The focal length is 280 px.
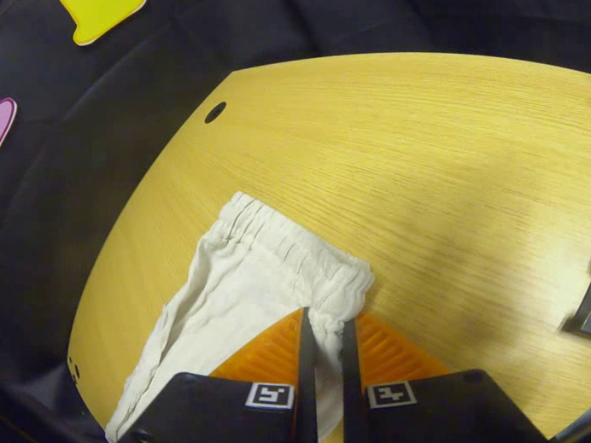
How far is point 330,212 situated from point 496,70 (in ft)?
0.648

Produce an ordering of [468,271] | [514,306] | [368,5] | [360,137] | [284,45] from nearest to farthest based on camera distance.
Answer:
[514,306] → [468,271] → [360,137] → [368,5] → [284,45]

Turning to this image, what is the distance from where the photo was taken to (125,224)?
467mm

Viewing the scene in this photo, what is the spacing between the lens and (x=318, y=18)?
44.9cm

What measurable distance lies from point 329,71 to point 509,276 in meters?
0.317

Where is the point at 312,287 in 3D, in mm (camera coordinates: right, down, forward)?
(9, 43, 154)

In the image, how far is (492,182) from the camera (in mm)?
126

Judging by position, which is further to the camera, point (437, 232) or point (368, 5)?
point (368, 5)

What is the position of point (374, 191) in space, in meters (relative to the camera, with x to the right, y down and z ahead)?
(0.053, -0.022, 0.176)

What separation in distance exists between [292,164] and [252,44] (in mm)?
506

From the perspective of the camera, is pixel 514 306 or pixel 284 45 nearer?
pixel 514 306

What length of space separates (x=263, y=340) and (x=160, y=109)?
565mm

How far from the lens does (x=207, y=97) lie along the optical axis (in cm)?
54.0

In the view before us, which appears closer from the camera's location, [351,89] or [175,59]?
[351,89]

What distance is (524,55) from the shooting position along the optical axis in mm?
314

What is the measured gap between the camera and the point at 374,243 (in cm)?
16.0

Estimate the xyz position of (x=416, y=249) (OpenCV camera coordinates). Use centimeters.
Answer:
(6.7, 1.9, 14.1)

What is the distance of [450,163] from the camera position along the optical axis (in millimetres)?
149

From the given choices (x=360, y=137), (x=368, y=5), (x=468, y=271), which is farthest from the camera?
(x=368, y=5)

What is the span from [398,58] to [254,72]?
1.062ft

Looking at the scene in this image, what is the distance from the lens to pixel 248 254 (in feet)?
0.665

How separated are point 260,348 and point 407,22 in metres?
0.644

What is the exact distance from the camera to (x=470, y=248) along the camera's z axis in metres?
0.122
